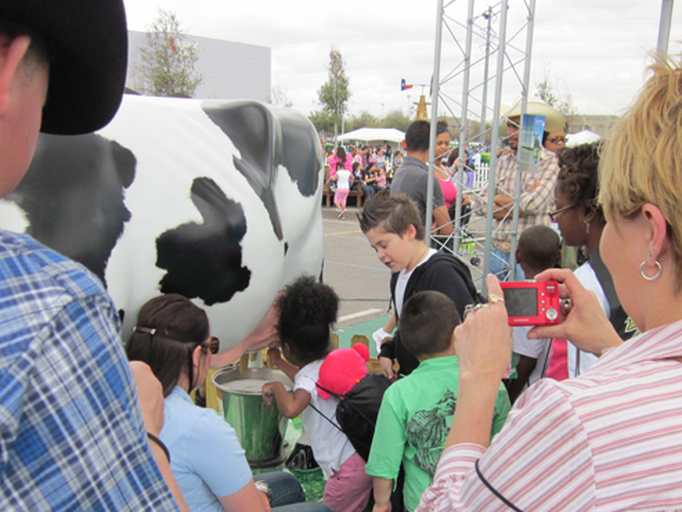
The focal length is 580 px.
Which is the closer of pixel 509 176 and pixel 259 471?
pixel 259 471

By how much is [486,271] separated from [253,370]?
256 cm

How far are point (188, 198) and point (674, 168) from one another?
1.65 m

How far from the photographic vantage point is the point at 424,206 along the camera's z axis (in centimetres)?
468

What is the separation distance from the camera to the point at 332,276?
23.3ft

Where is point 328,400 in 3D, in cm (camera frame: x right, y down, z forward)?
(-5, 57, 230)

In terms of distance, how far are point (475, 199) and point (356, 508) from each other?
522cm

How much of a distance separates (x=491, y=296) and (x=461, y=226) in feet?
16.0

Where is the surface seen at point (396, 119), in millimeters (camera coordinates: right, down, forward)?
(5216, -12815, 54914)

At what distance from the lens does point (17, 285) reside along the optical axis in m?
0.51

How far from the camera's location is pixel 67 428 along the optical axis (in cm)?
52

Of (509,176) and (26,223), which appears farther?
(509,176)

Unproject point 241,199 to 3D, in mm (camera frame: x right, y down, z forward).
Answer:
(-392, -221, 2309)

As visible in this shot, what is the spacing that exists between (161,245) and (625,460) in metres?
1.65

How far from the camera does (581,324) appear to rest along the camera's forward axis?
1.33 metres

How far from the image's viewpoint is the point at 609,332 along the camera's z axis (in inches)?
51.7

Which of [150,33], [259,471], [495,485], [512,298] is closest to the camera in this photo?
[495,485]

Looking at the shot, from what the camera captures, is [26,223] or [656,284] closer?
[656,284]

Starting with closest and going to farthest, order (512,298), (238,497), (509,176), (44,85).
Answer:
(44,85), (512,298), (238,497), (509,176)

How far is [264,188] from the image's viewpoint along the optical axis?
2508 mm

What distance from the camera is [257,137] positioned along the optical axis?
257 centimetres

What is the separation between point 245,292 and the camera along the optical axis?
2381mm

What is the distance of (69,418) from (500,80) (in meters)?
4.24
